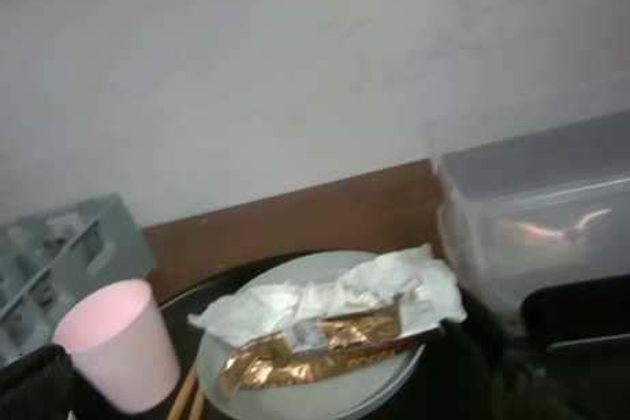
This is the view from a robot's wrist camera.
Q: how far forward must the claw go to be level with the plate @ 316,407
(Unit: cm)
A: Roughly 14.7cm ahead of the tips.
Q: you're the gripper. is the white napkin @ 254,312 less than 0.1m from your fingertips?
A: No.
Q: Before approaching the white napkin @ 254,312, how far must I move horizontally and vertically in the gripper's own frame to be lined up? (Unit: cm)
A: Go 2.3cm left and 16.6cm down.
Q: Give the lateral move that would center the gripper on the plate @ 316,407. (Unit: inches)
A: Something like 0.9in right.
